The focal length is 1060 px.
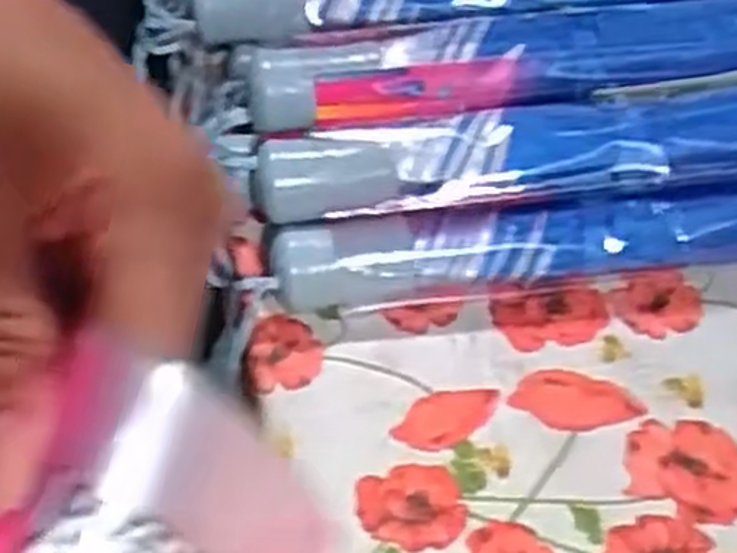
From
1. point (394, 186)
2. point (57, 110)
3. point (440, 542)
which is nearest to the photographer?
point (57, 110)

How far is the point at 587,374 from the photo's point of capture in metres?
0.452

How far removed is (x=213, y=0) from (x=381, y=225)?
0.503ft

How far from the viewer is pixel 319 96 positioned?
45.6cm

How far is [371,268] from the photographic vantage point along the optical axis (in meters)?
0.462

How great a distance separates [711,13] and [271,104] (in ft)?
0.688

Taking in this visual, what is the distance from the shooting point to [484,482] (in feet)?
1.380

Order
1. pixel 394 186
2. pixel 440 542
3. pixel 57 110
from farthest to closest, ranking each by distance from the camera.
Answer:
pixel 394 186
pixel 440 542
pixel 57 110

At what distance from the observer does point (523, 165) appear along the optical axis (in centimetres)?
45.0

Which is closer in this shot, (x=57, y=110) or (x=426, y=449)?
(x=57, y=110)

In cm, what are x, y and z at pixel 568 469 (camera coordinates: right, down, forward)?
(7.9, 7.6, 42.5)

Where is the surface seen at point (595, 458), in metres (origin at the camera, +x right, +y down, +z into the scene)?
(0.091, 0.073, 0.428)

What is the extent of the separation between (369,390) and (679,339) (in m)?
0.139

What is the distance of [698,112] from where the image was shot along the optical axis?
463mm

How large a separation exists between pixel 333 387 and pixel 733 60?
0.231m

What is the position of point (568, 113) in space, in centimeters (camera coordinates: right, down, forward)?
(8.8, -7.1, 46.0)

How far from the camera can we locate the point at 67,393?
8.48 inches

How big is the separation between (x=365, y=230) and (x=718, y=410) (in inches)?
6.52

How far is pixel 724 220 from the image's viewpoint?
1.564 ft

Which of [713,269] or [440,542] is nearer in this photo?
[440,542]

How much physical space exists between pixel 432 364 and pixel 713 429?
0.388 ft

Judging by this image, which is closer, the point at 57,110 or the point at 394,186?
the point at 57,110

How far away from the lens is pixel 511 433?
1.426ft
